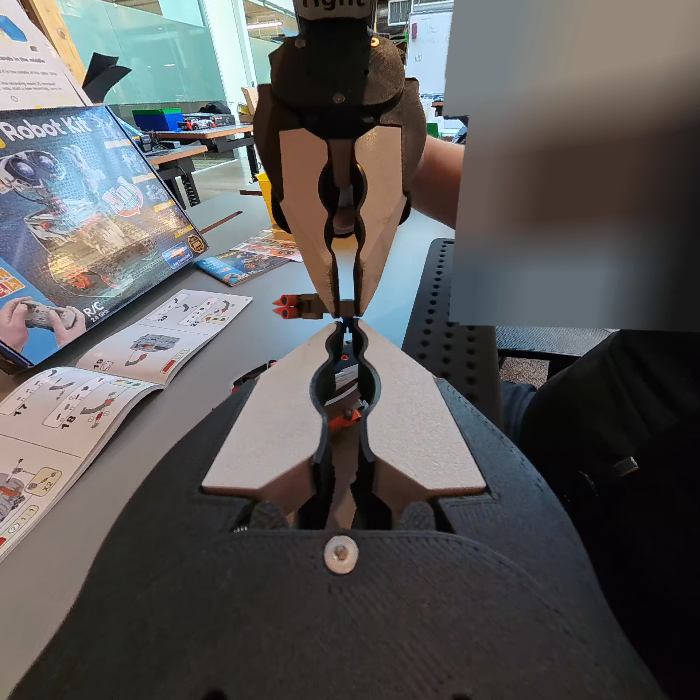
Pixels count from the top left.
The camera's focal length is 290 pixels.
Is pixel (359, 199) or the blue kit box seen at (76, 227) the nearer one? pixel (359, 199)
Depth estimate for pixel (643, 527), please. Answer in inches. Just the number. 7.8
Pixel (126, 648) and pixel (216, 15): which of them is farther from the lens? pixel (216, 15)
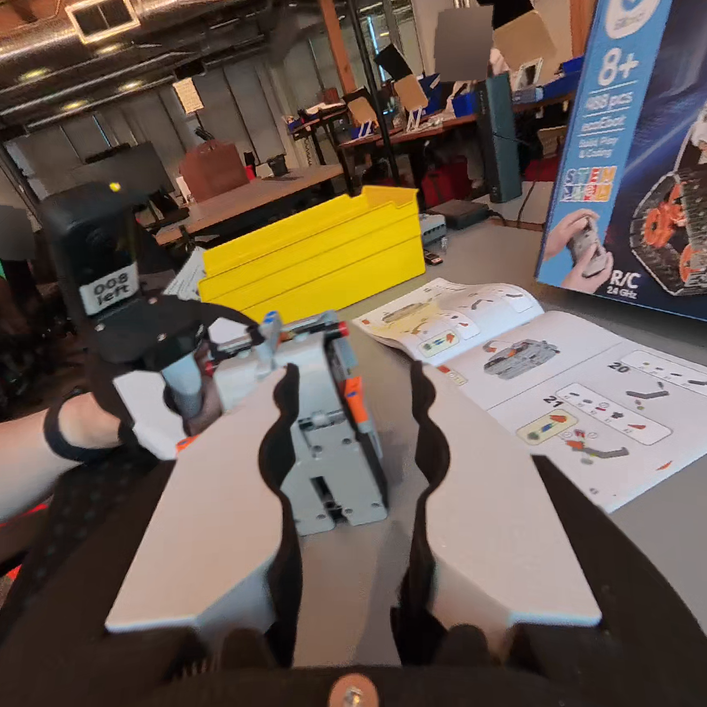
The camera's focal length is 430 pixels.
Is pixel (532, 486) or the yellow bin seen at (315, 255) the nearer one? pixel (532, 486)
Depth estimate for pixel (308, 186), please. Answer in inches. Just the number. 68.0
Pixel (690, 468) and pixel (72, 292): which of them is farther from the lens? pixel (72, 292)
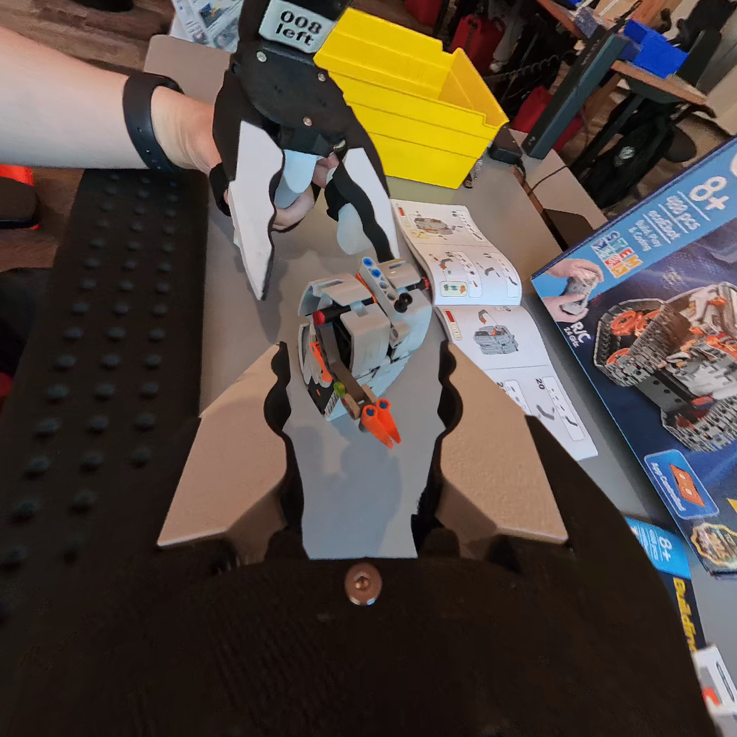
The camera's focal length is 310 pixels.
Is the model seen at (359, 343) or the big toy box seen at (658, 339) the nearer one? model
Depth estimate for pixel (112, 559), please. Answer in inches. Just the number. 2.2
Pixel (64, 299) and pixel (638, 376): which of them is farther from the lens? pixel (638, 376)
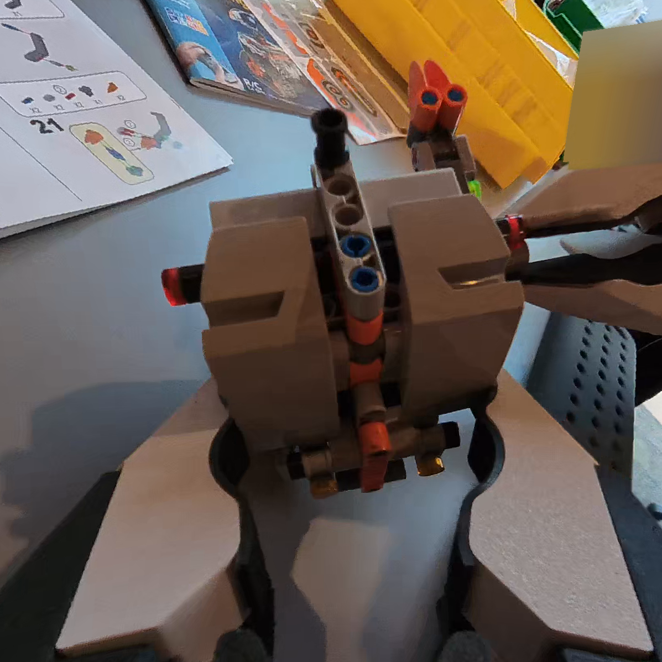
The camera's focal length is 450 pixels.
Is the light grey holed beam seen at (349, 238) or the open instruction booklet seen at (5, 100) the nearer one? light grey holed beam
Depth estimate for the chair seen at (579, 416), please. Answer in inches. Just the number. 11.4
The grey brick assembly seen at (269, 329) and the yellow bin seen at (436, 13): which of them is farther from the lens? yellow bin
